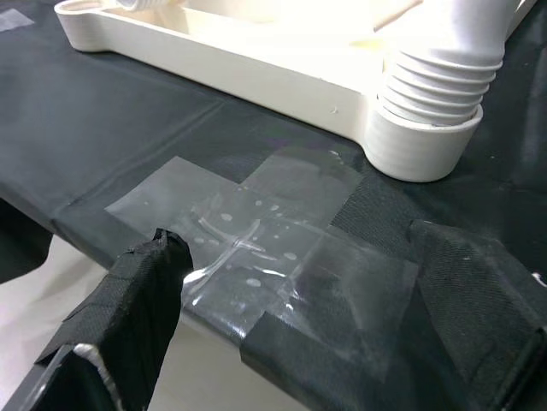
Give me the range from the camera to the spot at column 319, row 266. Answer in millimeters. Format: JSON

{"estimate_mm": 179}

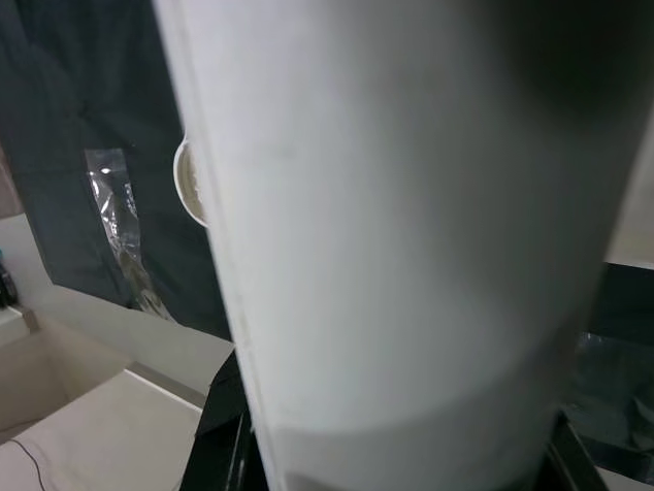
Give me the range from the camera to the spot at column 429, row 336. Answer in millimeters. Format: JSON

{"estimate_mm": 52}

